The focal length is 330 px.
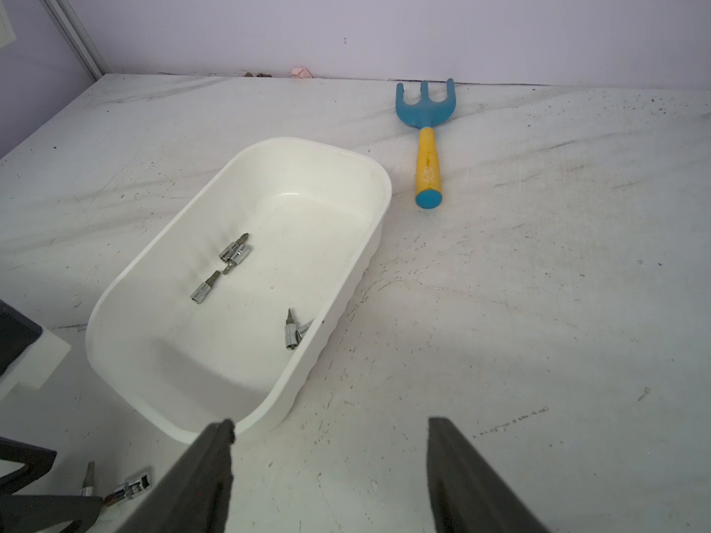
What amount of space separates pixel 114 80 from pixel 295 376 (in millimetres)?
706

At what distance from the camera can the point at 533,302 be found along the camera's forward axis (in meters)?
0.282

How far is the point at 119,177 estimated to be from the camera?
16.54 inches

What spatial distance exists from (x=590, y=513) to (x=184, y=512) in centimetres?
23.7

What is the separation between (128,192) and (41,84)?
386mm

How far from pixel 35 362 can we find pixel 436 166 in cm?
34.1

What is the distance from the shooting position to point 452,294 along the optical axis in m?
0.291

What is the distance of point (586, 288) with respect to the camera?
0.285 metres

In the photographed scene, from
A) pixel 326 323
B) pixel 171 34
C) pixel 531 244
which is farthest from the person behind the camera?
pixel 171 34

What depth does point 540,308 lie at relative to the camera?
0.279 metres

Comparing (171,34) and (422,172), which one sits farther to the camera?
(171,34)

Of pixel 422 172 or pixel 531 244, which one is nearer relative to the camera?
pixel 531 244

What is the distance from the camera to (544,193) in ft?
1.126

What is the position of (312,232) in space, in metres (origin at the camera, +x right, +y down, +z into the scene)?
(-0.045, -0.033, 0.334)

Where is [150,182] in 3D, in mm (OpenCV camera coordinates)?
(-273, -104, 409)

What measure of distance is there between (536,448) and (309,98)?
0.462m

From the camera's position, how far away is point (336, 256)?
1.036 feet

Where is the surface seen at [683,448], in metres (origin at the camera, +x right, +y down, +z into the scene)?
(0.196, 0.102, 0.225)

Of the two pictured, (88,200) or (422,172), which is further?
(88,200)

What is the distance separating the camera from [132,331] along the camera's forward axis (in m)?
0.257

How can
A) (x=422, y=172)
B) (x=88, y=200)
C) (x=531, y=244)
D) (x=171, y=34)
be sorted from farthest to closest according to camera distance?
(x=171, y=34) → (x=88, y=200) → (x=422, y=172) → (x=531, y=244)

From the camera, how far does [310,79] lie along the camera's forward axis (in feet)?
1.671
